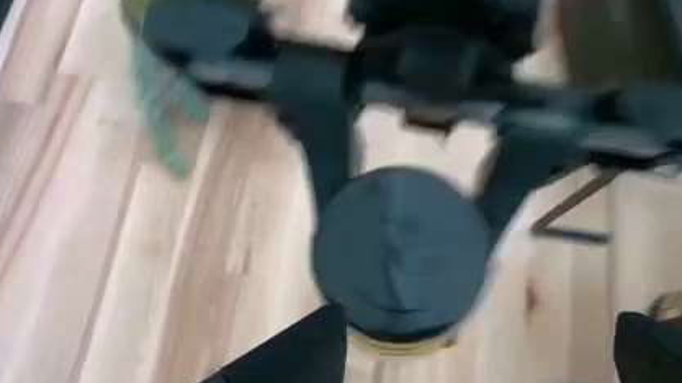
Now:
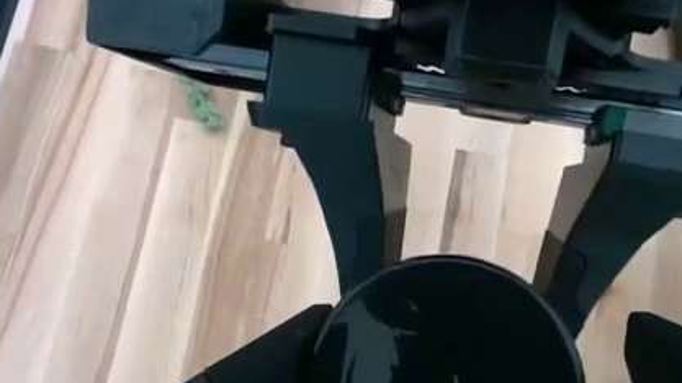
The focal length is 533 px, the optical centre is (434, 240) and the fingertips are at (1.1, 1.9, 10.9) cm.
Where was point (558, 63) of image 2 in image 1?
[470, 76]
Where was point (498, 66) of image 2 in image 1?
[432, 77]
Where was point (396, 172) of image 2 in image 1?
[358, 153]
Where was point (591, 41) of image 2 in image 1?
[491, 63]
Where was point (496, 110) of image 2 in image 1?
[429, 110]
